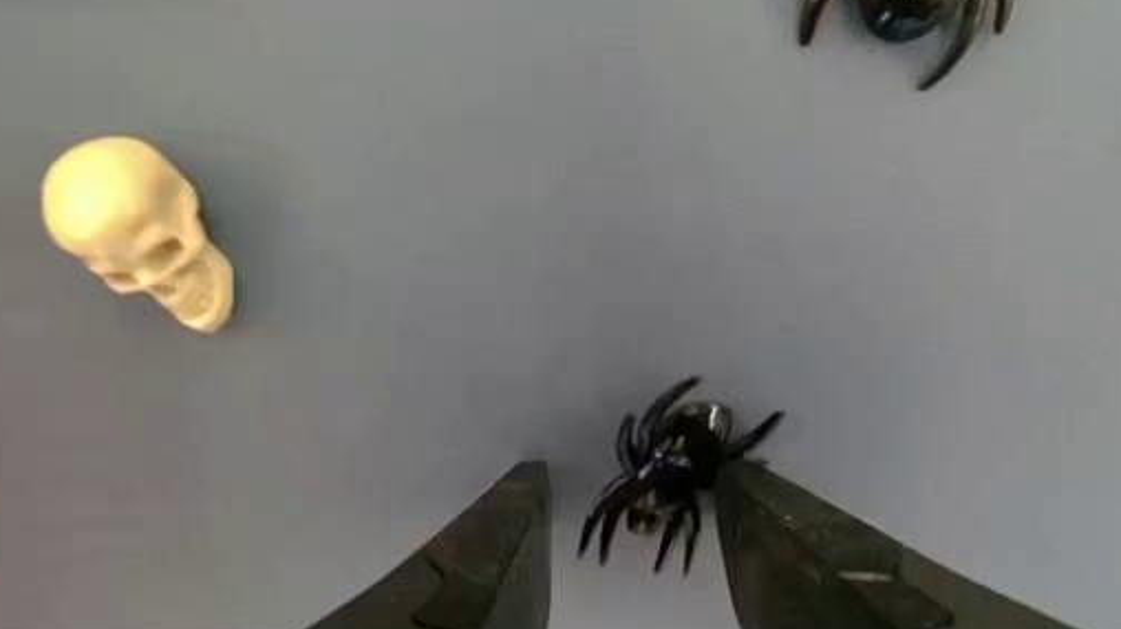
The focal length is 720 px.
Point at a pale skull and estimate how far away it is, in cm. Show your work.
Position in the image: (118, 195)
Endpoints: (107, 282), (188, 183)
Size in pixels = sqrt((188 - 107)^2 + (282 - 183)^2) = 128 px
True size: about 1.5 cm
Distance from the camera = focal length * true size / size in pixels = 720 * 1.5 / 128 = 8.4 cm
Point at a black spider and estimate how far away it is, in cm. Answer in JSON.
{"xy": [678, 449], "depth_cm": 10.5}
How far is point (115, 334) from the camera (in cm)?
9.7
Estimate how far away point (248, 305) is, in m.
0.097
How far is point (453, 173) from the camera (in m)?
0.092
